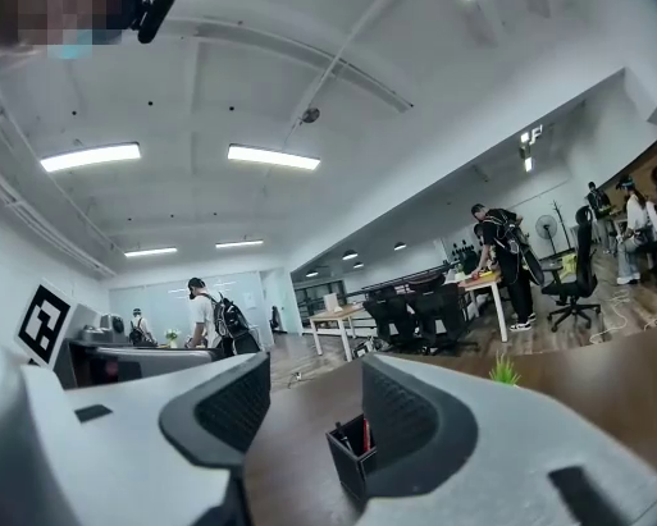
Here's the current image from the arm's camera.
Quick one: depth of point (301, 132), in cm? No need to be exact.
279 cm.
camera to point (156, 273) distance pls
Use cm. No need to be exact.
436 cm.
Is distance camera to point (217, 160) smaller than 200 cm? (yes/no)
No.
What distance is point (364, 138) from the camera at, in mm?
3223 mm.
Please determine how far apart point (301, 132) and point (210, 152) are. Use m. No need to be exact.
1.58 m.
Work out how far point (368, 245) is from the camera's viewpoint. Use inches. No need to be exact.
214 in.
